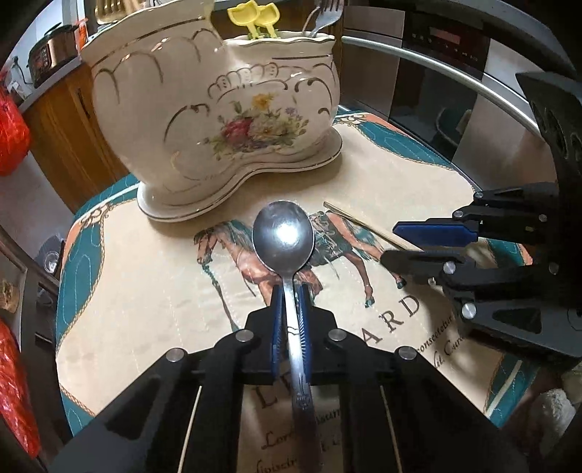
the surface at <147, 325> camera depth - 11.6 cm
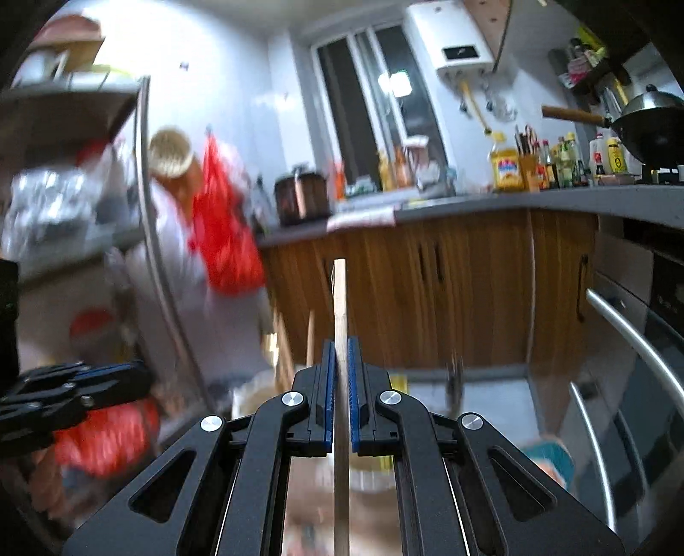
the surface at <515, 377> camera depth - 92.6 cm
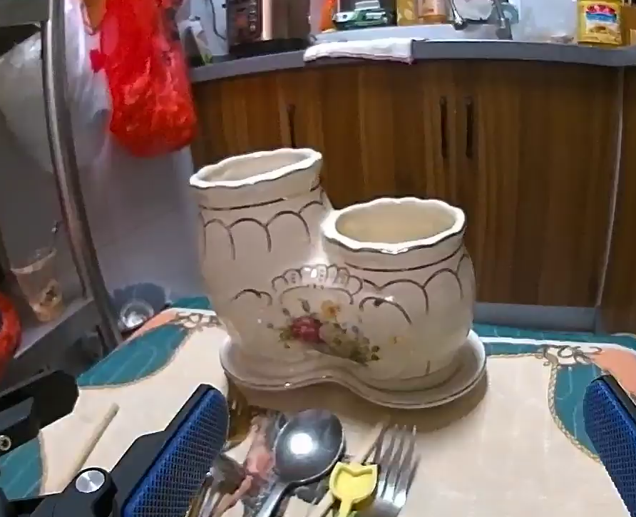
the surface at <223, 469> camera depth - 23.4 cm
